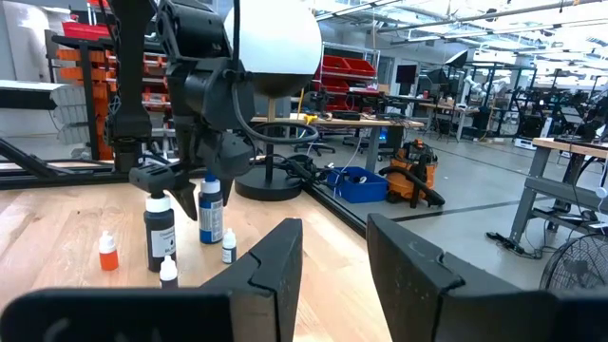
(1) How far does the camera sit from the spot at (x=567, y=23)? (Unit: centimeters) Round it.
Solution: Maybe 489 centimeters.
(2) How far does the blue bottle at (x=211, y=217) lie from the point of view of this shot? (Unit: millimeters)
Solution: Looks like 457 millimeters.
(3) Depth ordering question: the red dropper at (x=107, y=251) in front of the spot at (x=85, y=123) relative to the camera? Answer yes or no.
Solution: Yes
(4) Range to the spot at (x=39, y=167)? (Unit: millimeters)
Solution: It's 608 millimeters away.
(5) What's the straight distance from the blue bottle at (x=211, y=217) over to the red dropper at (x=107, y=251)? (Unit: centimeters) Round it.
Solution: The distance is about 14 centimeters.
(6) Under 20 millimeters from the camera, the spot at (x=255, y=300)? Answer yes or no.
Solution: No
